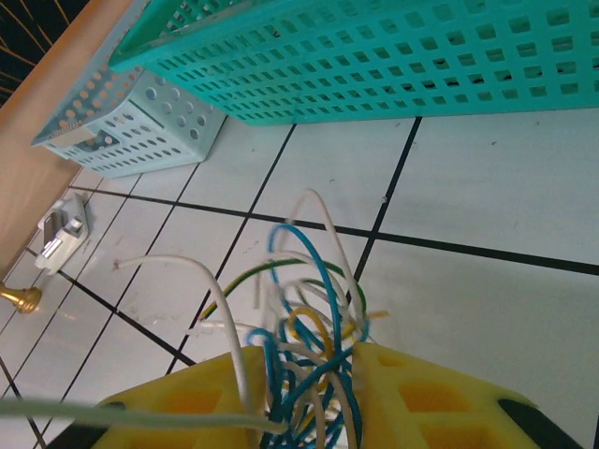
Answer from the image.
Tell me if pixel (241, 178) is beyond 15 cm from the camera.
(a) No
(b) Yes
b
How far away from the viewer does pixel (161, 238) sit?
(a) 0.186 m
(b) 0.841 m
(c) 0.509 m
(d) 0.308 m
d
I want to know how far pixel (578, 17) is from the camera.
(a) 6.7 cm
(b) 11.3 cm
b
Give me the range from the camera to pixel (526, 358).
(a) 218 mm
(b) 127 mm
b
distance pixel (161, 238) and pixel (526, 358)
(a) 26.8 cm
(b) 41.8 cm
a
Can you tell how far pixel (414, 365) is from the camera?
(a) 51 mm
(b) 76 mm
b
